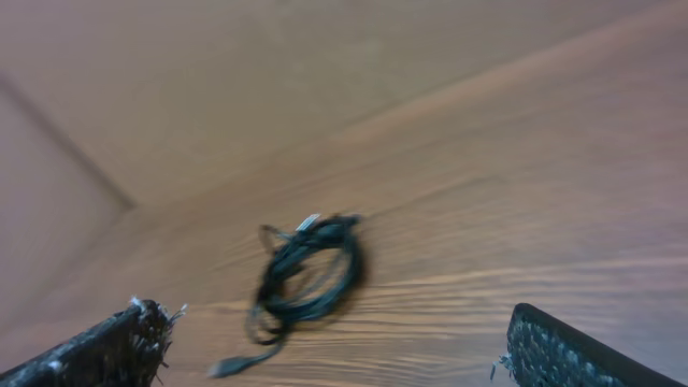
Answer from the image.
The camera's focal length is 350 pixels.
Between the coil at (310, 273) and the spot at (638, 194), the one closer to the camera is the spot at (638, 194).
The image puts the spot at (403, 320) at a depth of 277 mm.
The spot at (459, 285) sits 275 mm from the camera.
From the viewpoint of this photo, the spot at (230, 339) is 363 mm away.
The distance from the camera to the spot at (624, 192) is 264 mm.
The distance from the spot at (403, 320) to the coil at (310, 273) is 133 mm.
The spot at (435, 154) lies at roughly 434 mm from the camera.
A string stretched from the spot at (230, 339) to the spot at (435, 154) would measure 316 mm.
